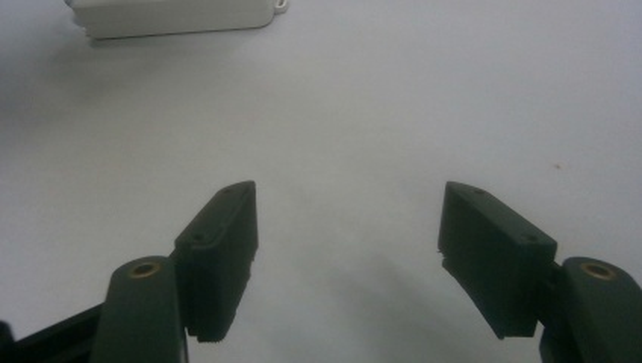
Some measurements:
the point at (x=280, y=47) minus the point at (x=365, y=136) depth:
5.9 cm
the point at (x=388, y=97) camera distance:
19.7 cm
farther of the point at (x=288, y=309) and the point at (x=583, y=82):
The point at (x=583, y=82)
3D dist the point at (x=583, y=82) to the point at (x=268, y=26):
21.6 cm
